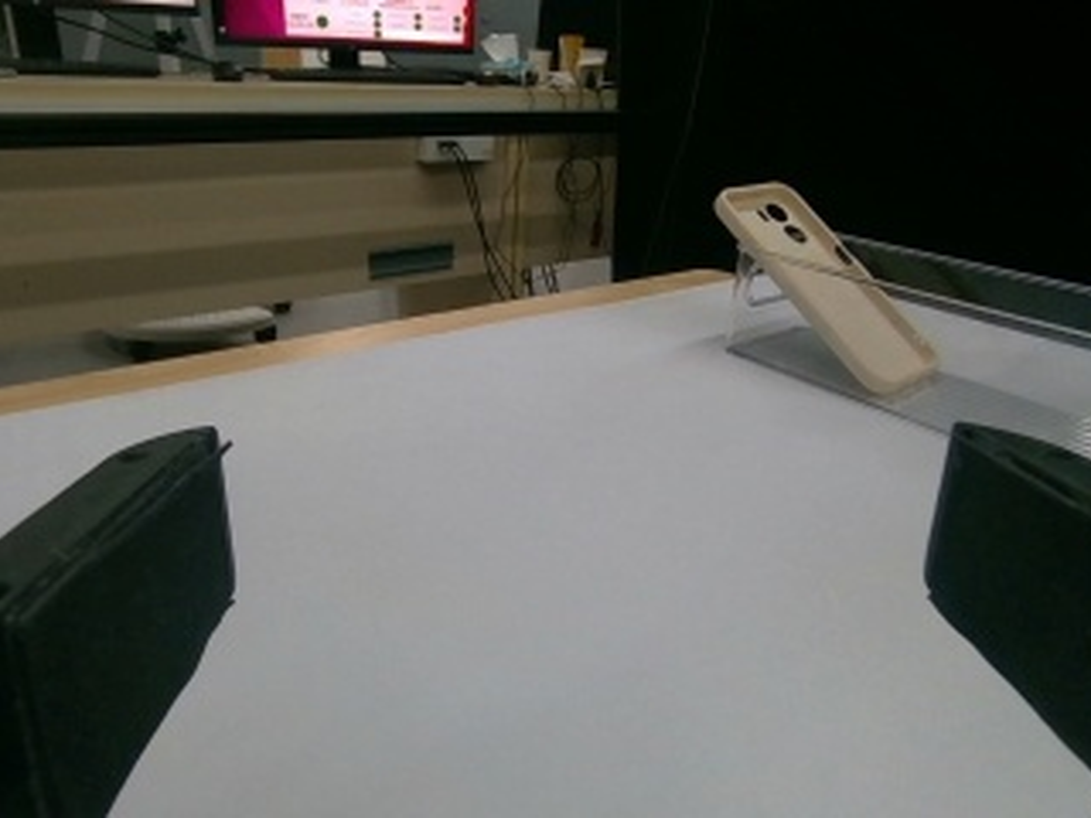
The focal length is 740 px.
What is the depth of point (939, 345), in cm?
47.8
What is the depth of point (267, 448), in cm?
36.5
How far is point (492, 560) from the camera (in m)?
0.287
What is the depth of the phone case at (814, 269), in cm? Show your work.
Physical size ~ 17.0 cm
Edge pixels: (745, 189), (912, 383)
Size in pixels = sqrt((912 - 745)**2 + (383 - 189)**2) = 256 px
Distance = focal length * physical size / size in pixels = 740 * 17.0 / 256 = 49.1 cm
